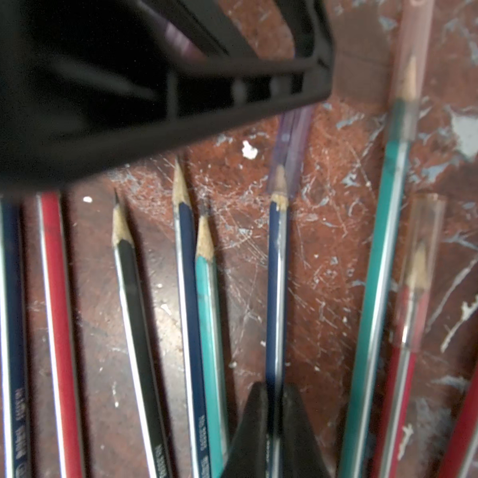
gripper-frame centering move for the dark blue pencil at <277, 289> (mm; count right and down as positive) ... [1, -31]
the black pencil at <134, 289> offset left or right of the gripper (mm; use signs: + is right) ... -51
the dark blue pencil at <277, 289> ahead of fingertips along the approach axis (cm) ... 1.5
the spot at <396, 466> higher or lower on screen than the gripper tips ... lower
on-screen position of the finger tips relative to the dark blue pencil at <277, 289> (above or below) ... below
